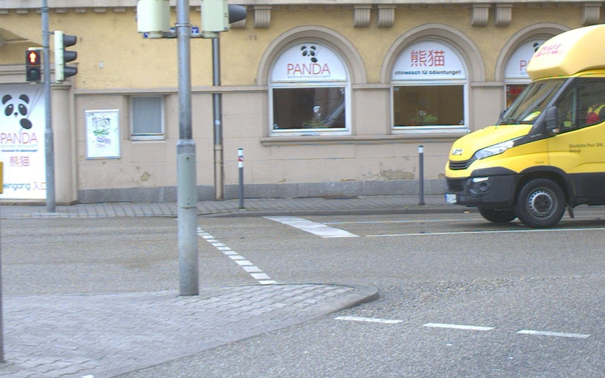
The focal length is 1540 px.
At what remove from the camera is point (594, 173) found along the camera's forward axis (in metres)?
21.1

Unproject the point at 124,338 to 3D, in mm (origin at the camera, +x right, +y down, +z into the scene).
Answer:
(-1218, 1015, 10509)

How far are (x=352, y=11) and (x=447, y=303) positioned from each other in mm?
16626

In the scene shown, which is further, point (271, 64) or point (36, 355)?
point (271, 64)

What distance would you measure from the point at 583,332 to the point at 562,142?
10.2 m

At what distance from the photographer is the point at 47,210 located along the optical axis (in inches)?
1048

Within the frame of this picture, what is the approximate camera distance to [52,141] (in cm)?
2864

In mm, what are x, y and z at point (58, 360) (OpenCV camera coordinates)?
(-1512, 1061, 9532)

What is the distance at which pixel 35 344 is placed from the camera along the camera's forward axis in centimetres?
1013

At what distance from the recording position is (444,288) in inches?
536

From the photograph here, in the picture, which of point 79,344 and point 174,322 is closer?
point 79,344

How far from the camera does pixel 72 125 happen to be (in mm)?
27995

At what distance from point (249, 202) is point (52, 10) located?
500cm

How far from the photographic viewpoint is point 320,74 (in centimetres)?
2897

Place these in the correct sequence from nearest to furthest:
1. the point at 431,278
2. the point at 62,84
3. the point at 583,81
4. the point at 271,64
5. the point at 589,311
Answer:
the point at 589,311 → the point at 431,278 → the point at 583,81 → the point at 62,84 → the point at 271,64

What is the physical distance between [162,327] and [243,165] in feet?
57.9

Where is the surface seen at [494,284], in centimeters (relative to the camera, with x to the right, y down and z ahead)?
(172, 86, 1391)

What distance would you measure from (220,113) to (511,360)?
741 inches

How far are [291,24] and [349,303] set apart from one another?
16.7 meters

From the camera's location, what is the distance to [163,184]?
28281mm

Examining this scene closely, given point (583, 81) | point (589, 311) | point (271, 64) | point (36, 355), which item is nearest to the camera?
point (36, 355)

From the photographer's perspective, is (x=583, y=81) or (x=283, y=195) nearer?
(x=583, y=81)

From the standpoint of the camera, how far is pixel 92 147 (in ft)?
92.1
